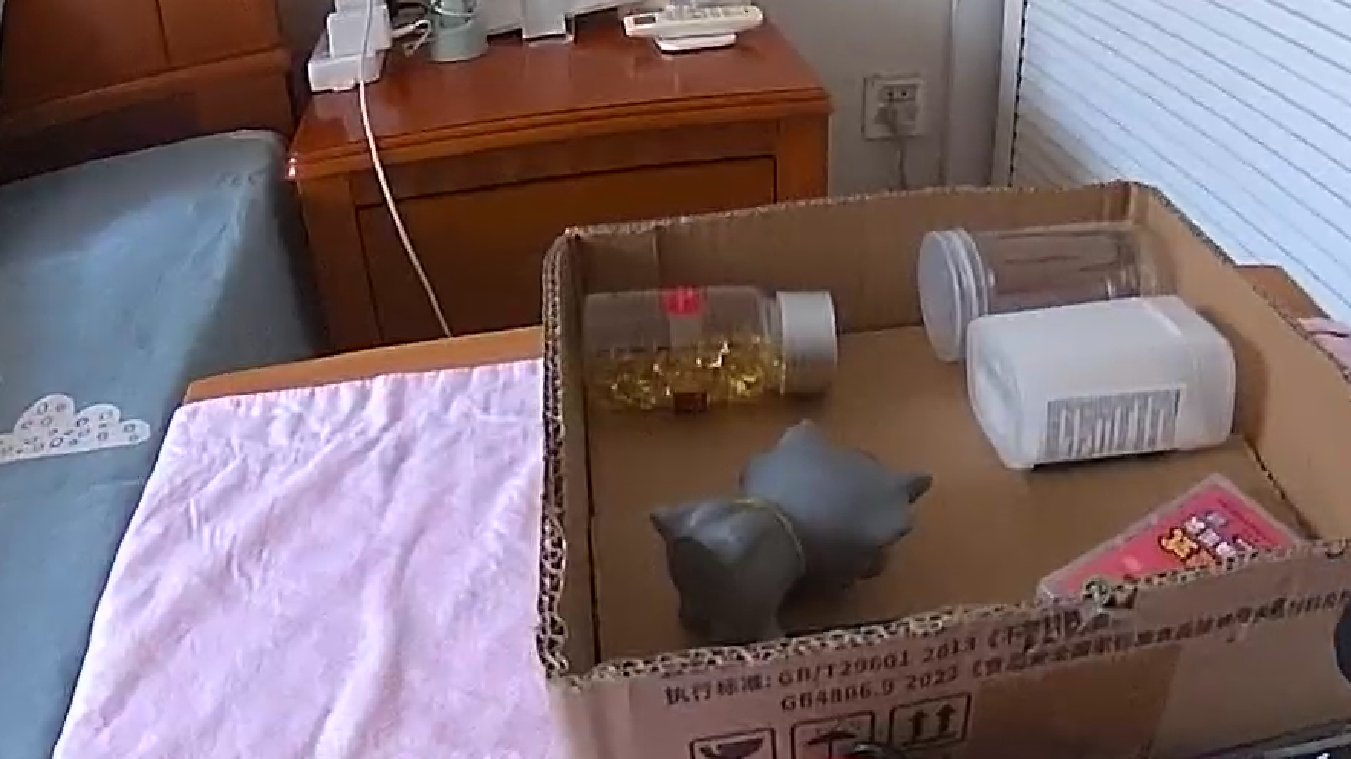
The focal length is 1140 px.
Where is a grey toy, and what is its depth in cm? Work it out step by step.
Position in the image: (813, 522)
Edge pixels: (678, 596), (890, 468)
Apparent size = sqrt((890 - 678)**2 + (596 - 468)**2) = 248 px
True size ~ 7.1 cm
Distance = focal length * true size / apparent size = 1140 * 7.1 / 248 = 32.6 cm
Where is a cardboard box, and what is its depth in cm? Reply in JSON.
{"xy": [941, 660], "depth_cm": 26.1}
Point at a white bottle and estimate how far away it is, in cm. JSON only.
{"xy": [1128, 377], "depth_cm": 37.1}
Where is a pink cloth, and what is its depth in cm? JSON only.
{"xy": [260, 654], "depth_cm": 36.3}
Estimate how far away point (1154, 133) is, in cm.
104.5
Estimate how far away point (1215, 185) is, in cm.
95.3
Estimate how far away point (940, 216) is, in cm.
45.8
